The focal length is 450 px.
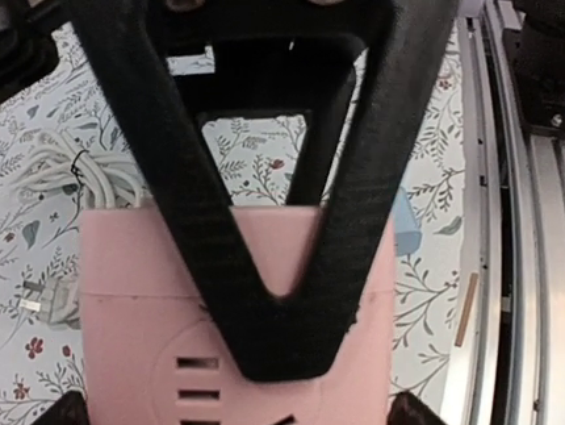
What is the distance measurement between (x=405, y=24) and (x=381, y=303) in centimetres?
4.7

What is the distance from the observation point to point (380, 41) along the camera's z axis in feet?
0.20

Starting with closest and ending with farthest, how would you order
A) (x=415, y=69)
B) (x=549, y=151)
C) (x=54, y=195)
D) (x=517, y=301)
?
(x=415, y=69), (x=517, y=301), (x=549, y=151), (x=54, y=195)

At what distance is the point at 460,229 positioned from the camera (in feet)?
1.03

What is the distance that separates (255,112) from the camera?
0.401ft

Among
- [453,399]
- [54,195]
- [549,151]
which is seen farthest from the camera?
[54,195]

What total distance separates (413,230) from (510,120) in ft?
0.63

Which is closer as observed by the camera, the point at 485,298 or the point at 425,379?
the point at 425,379

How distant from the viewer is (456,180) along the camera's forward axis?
1.134ft

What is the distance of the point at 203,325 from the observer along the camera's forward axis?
0.07 metres

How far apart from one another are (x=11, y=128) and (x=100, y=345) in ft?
1.74

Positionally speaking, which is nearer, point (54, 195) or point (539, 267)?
point (539, 267)

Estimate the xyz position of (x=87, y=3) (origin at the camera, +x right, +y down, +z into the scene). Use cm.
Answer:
(-2.7, -3.0, 5.5)

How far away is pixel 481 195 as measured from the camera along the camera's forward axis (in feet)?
1.11

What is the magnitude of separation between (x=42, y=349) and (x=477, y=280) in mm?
311

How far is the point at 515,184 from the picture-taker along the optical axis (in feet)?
1.11

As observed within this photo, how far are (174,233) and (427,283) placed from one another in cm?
25.5

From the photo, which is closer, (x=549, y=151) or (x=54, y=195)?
(x=549, y=151)

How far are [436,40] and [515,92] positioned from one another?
0.41 metres

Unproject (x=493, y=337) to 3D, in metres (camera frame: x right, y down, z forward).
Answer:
(0.137, 0.081, 0.263)

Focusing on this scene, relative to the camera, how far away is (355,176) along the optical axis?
0.221 feet

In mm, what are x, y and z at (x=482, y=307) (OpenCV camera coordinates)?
(134, 63, 275)

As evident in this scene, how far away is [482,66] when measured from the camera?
467 millimetres
